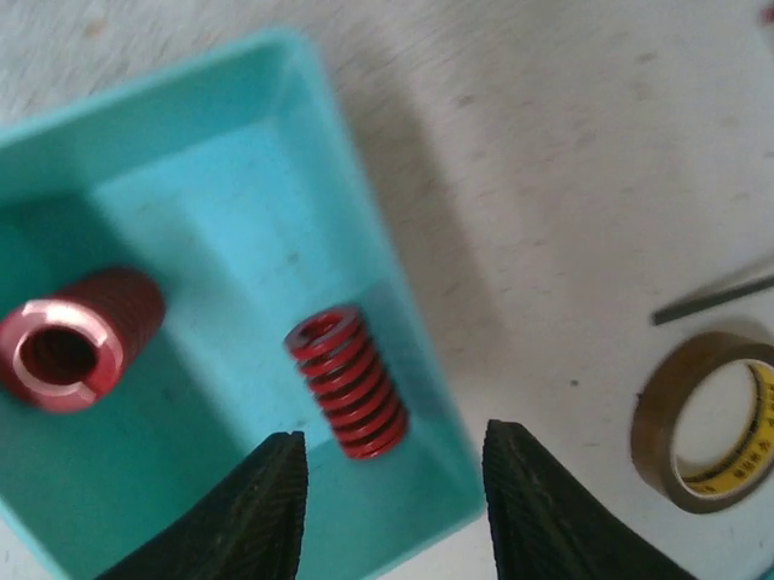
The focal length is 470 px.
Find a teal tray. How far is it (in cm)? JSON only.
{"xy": [211, 174], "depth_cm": 16.2}
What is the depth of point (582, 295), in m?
0.221
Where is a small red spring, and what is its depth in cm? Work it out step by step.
Position in the image: (331, 347)
Edge pixels: (315, 315), (389, 449)
Size in the image = sqrt((389 - 315)^2 + (449 - 315)^2) = 153 px
Actual size: about 5.6 cm
Depth = focal length * actual size / size in the image = 470 * 5.6 / 153 = 17.2 cm
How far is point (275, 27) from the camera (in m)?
0.159
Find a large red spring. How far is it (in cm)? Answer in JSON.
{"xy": [70, 343], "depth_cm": 13.1}
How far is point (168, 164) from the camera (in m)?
0.158
